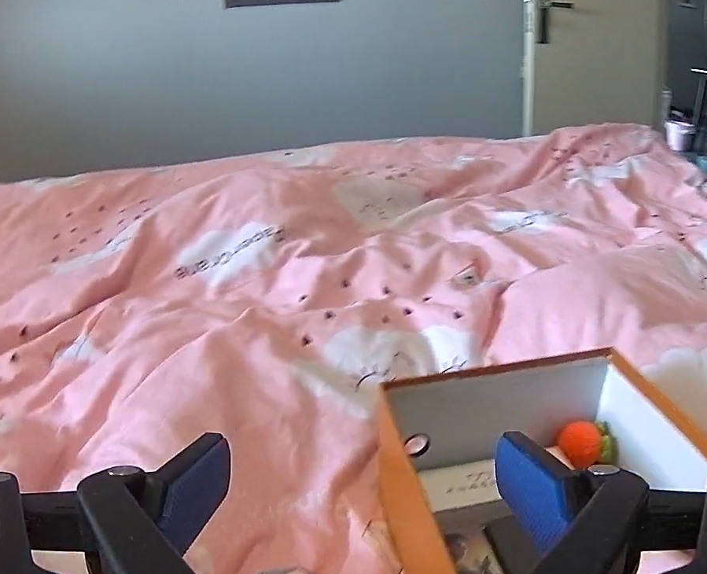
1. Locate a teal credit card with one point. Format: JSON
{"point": null}
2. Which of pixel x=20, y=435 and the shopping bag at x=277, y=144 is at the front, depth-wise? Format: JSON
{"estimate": null}
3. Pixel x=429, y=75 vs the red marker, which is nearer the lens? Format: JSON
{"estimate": null}
4. So how far away from us is the pink quilt at x=218, y=296 in this picture in cm? A rough figure will do. Format: JSON
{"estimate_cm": 79}
5. I want to know how far pixel x=107, y=487 is from the camera. Answer in cm. A rough figure will do. Format: JSON
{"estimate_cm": 9}
